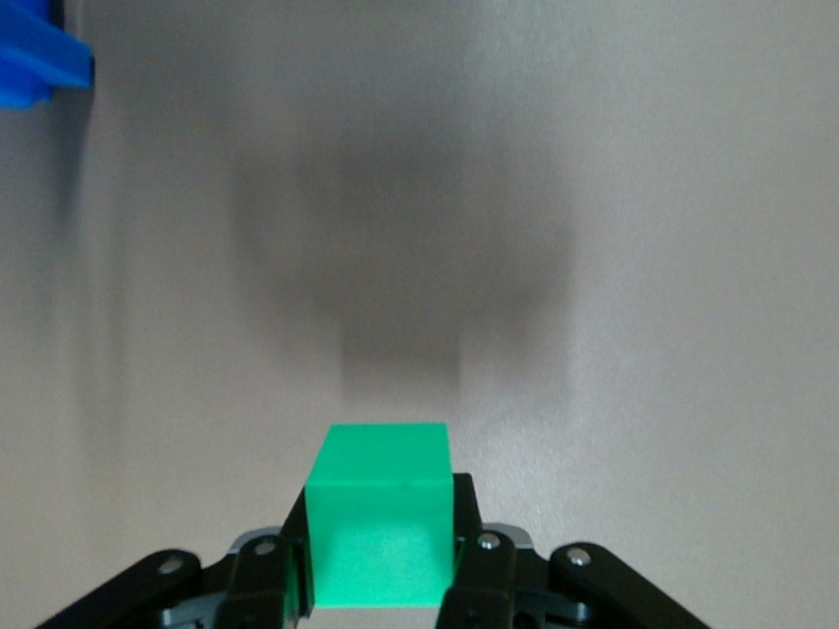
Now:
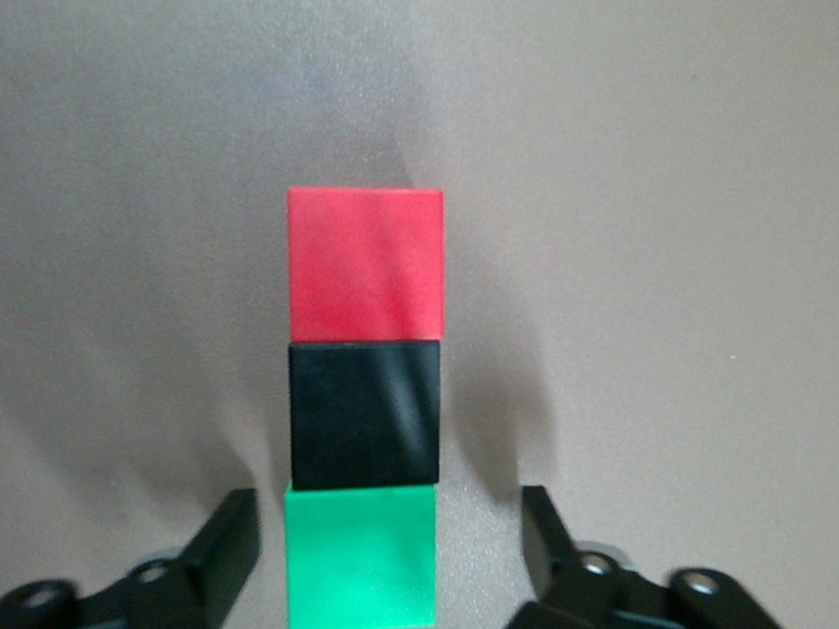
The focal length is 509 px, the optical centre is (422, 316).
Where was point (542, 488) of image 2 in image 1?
on the gripper
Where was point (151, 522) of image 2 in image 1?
out of view
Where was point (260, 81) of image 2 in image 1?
out of view
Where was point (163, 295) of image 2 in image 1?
out of view
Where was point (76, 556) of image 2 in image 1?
out of view
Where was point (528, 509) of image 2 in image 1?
on the gripper
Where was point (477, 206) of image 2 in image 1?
out of view
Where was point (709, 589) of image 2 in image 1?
on the gripper
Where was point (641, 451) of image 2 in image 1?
out of view
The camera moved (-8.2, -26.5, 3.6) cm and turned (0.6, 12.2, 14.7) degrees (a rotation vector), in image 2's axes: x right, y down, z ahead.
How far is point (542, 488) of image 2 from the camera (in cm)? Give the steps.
Same point in image 1: it moves with the camera, so can't triangulate
Depth by eye ≈ 14.6 cm
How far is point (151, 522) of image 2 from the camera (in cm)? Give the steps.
Same point in image 1: out of view, so can't triangulate
Depth by eye ≈ 14.3 cm
